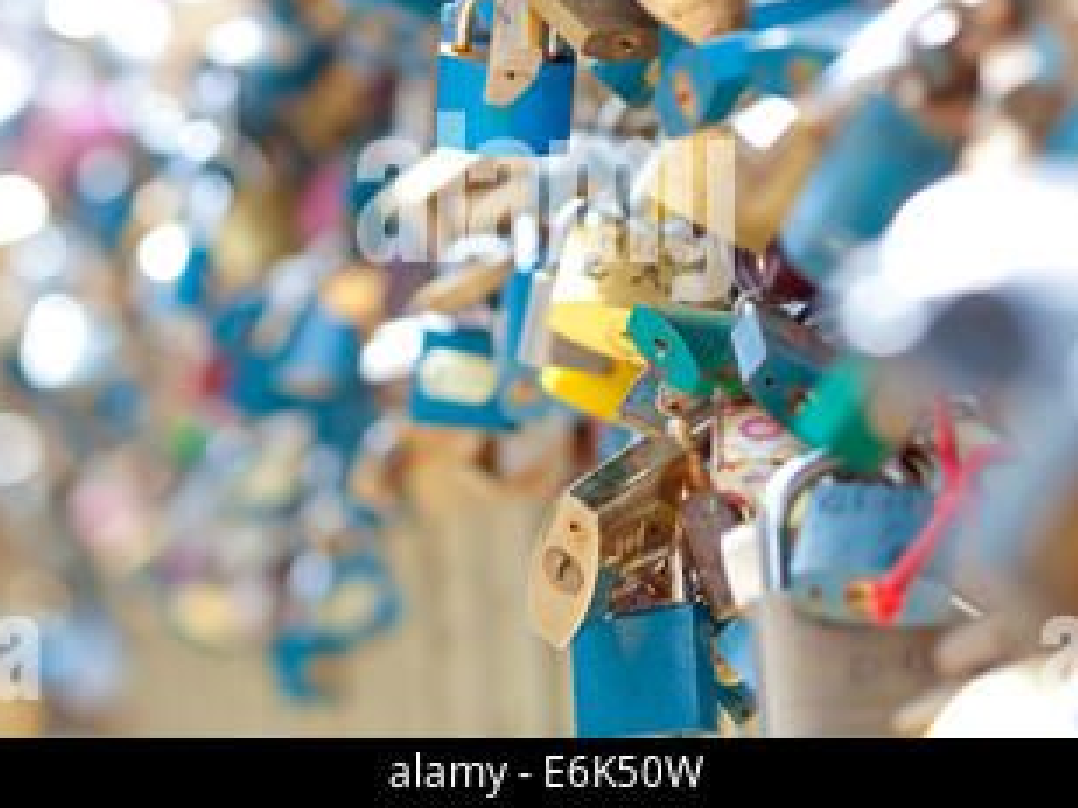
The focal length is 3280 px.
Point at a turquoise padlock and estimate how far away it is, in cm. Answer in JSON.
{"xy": [862, 183], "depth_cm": 68.5}
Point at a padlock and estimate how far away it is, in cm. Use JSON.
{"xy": [824, 648], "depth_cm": 71.2}
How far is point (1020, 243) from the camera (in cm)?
61.0
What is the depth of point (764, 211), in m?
0.750
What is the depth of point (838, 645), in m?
0.711
